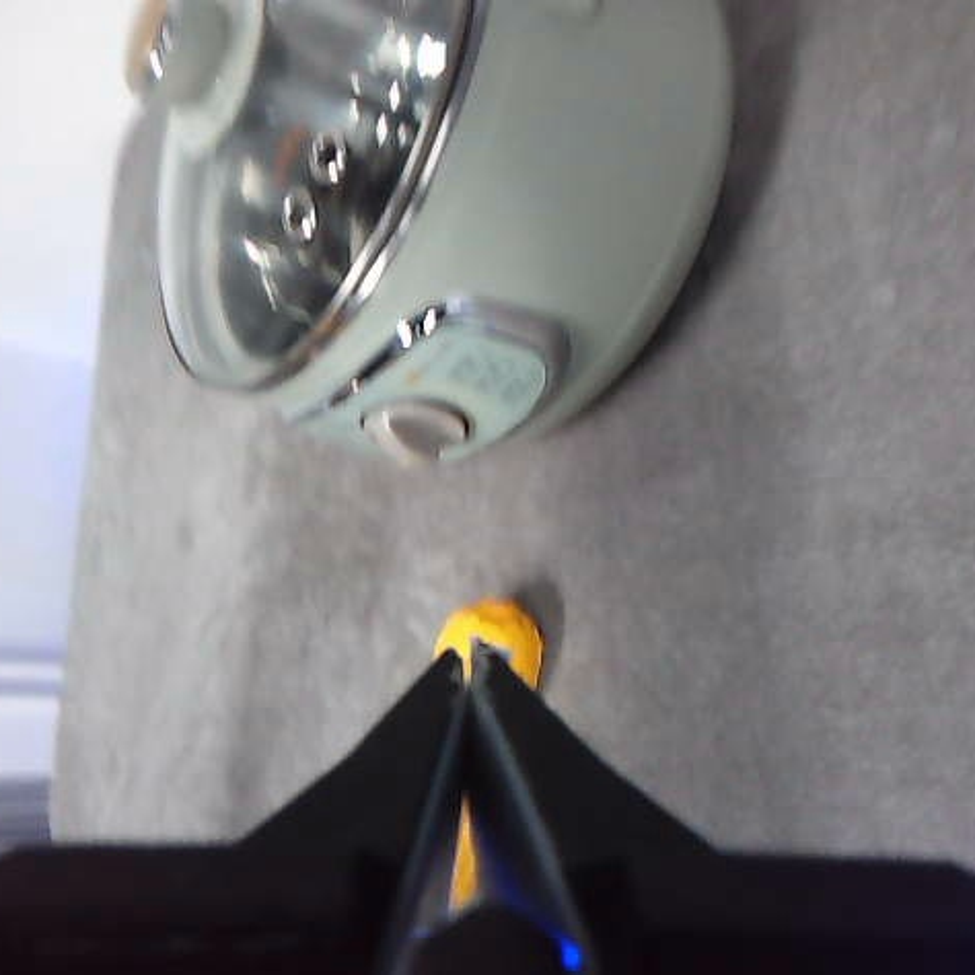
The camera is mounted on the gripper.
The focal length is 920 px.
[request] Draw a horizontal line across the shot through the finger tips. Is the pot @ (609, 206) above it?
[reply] Yes.
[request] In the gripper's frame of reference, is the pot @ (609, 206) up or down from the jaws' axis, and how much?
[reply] Move 4.9 cm up.
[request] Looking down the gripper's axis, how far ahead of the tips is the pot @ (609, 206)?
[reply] It's 20.8 cm.
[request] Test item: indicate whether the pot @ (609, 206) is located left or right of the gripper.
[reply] Right, judging by the image.
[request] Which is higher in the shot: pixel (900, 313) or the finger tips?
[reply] Pixel (900, 313) is higher in the shot.
